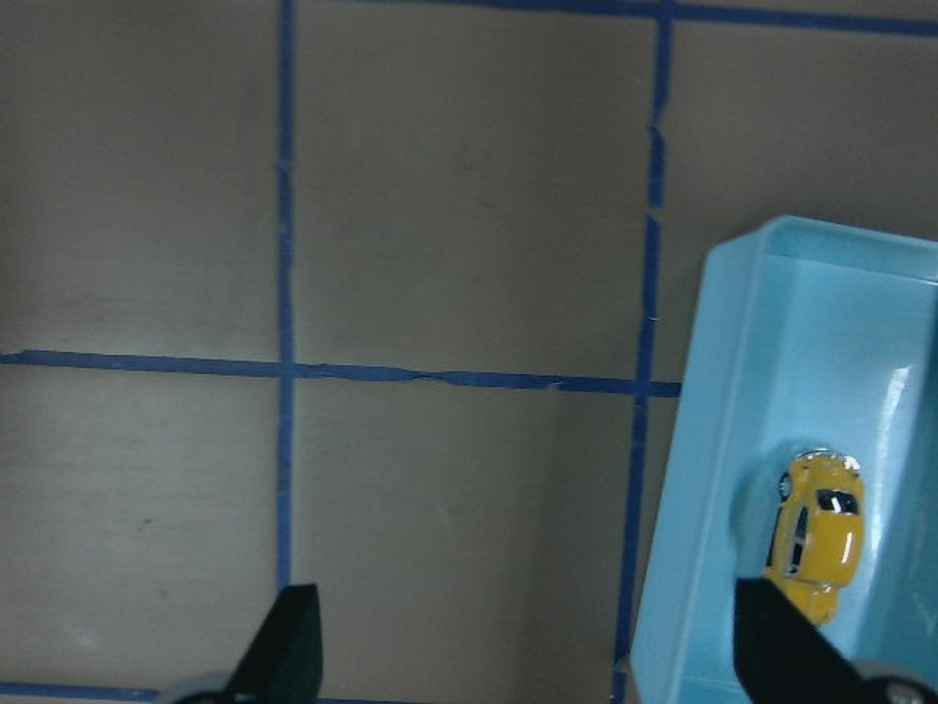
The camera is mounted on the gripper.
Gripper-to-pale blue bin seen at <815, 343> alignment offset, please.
It needs 21.4 centimetres to the right and 3.1 centimetres up.
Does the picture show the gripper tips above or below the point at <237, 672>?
The gripper tips appear above the point at <237, 672> in the picture.
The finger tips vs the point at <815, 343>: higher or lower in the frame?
The finger tips are lower in the frame.
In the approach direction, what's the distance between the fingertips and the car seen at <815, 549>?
Close to 26.0 centimetres.
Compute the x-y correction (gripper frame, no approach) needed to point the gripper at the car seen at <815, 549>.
The sideways and vertical offset from the gripper's axis to the car seen at <815, 549> is 20.4 centimetres to the right and 9.6 centimetres down.
